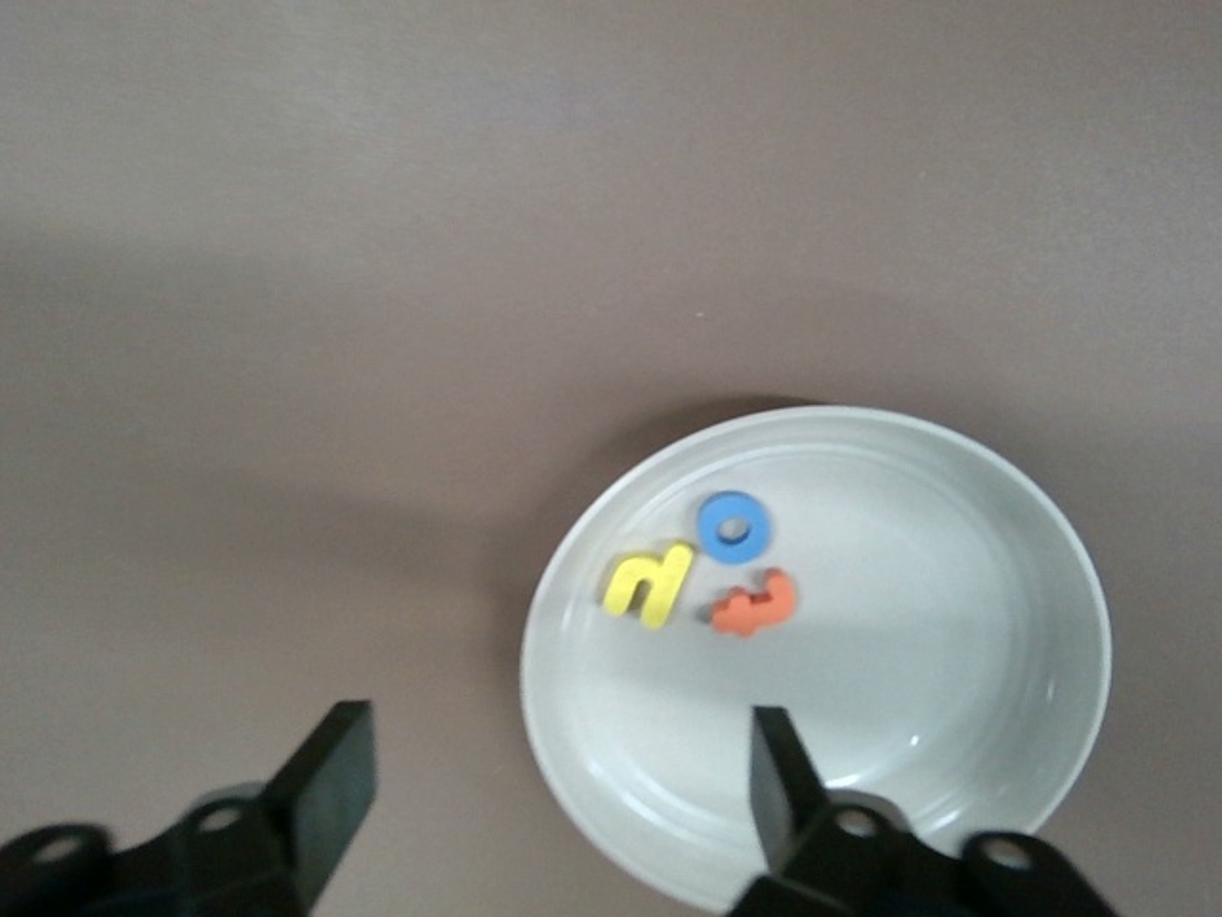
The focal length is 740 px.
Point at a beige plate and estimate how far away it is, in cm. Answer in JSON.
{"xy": [995, 553], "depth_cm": 24.9}
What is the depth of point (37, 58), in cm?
24.3
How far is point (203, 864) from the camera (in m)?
0.100
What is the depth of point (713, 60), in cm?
22.8
